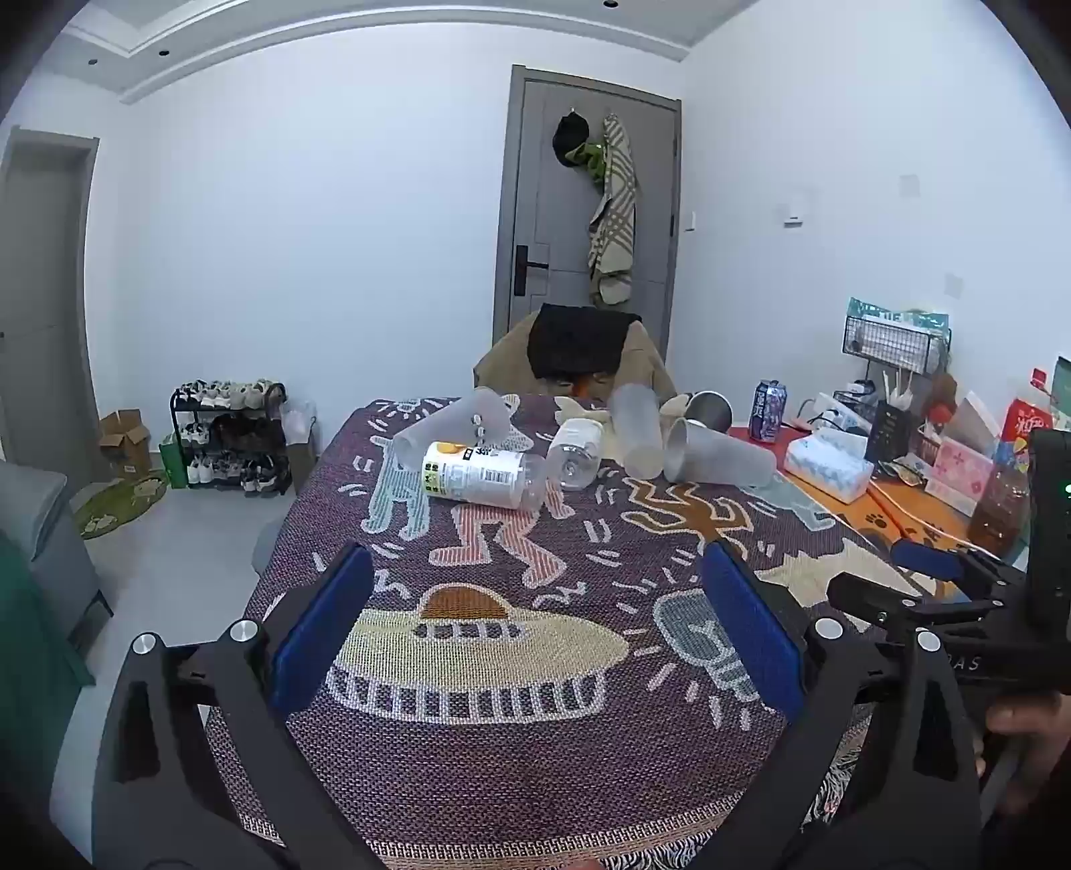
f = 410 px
To place the labelled bottle at (481, 475) at the frosted cup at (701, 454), the robot would have to move it horizontally to the right in the image.
The labelled bottle at (481, 475) reaches the white bottle at (574, 454) after moving, by the camera's directions, 0.101 metres right, 0.018 metres up and 0.060 metres forward.
